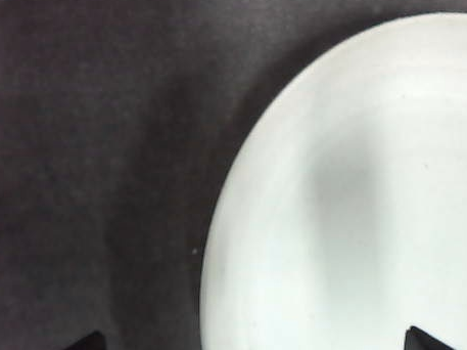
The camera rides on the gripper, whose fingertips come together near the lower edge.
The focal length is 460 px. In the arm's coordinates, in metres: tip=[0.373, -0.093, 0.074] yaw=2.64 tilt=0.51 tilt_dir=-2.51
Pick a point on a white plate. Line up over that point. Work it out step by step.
White plate: at (400, 191)
Spot straight below the gripper: (236, 328)
Offset right in the image: about 0.070 m
Offset up in the image: about 0.052 m
Image right, in the arm's axes = (cos(yaw), sin(yaw)) = (cos(2.64), sin(2.64)) = (-0.877, 0.481)
Image up, in the arm's axes = (-sin(yaw), cos(yaw)) = (-0.481, -0.877)
Move = offset right * image right + offset up * image up = 0.070 * (-0.877, 0.481) + 0.052 * (-0.481, -0.877) = (-0.086, -0.012) m
Goal = tip + move = (0.373, -0.093) + (-0.086, -0.012) = (0.287, -0.105) m
Distance to move = sqrt((-0.086)^2 + (-0.012)^2) = 0.087 m
Lined up already (within 0.02 m)? 0.087 >= 0.02, so no
